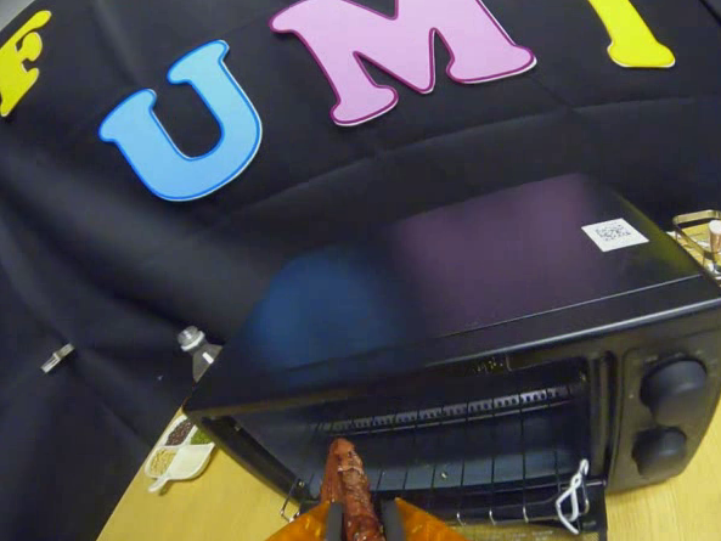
is the spot at pixel (215, 71) nearer to camera compared to the spot at pixel (478, 514)
Answer in JSON.
Answer:
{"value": false}
What is the distance between the camera and the spot at pixel (289, 170) in m? Answer in JSON.
Answer:
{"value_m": 0.647}
Checking: how far is the spot at pixel (78, 358) from my camera right now in m? Answer in JSON.
Answer:
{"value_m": 0.757}
